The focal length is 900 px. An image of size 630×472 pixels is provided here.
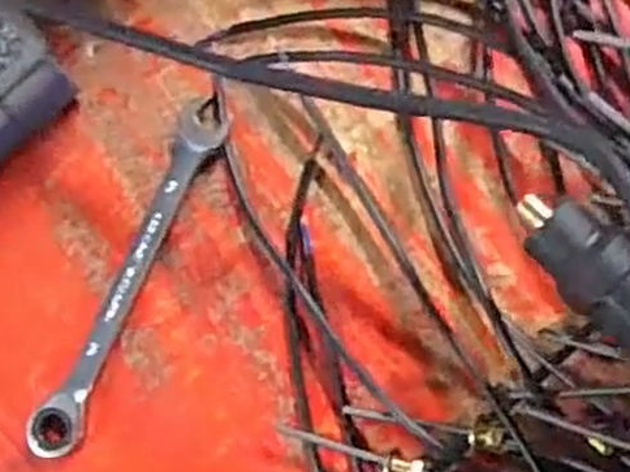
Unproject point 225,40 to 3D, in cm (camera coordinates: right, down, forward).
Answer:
(-3.6, -7.8, 38.0)

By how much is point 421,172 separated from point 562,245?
0.110m

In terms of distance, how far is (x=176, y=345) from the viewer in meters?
0.363

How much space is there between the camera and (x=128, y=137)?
381mm

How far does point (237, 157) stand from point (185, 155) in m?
0.020

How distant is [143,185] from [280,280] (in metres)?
0.070

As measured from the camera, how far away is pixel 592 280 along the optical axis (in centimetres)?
25.5

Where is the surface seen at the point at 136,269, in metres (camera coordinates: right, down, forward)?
(-0.071, 0.014, 0.364)

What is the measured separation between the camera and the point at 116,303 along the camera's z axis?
0.363m

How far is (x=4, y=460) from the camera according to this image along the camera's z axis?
362 mm

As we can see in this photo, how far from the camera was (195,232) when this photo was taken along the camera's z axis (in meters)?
0.369

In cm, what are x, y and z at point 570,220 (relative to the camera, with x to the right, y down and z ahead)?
(7.4, -0.4, 25.9)

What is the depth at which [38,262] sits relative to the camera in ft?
1.233

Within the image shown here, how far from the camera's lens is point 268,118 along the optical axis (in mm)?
371

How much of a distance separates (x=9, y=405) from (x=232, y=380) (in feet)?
0.301

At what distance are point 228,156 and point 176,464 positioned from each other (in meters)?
0.125

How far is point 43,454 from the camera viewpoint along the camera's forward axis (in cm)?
35.5

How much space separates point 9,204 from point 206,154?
88 mm
